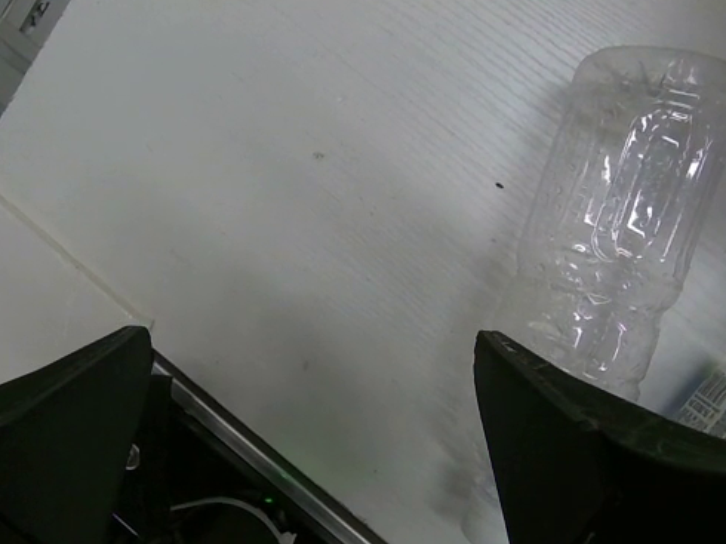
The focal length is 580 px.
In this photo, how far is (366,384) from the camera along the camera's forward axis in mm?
292

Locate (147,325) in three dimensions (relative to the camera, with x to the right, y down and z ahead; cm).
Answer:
(-11.4, 2.8, 30.1)

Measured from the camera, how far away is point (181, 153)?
293 millimetres

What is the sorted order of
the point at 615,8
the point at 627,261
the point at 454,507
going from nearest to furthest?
the point at 627,261
the point at 615,8
the point at 454,507

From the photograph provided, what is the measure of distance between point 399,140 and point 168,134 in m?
0.118

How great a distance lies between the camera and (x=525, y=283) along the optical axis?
9.88 inches

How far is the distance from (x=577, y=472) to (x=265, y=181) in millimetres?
228

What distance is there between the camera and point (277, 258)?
0.292 m

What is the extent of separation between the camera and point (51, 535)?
95mm

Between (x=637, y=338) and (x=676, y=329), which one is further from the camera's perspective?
(x=676, y=329)

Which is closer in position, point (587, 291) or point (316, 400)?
point (587, 291)

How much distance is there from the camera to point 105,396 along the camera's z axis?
0.118 metres

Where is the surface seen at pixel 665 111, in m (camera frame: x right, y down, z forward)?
(0.108, -0.057, 0.213)

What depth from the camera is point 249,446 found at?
0.993 feet

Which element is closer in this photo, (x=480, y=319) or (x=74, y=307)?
(x=480, y=319)

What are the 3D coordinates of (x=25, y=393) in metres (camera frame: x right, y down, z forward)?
(-0.056, 0.020, 0.093)

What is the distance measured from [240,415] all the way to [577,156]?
204 millimetres

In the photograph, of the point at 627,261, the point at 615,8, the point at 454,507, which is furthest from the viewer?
the point at 454,507

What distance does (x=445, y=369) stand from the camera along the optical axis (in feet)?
0.941

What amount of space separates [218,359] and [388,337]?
0.296 ft

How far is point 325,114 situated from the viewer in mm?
282

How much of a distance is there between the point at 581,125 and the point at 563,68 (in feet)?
0.158

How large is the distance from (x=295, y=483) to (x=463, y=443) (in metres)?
0.090
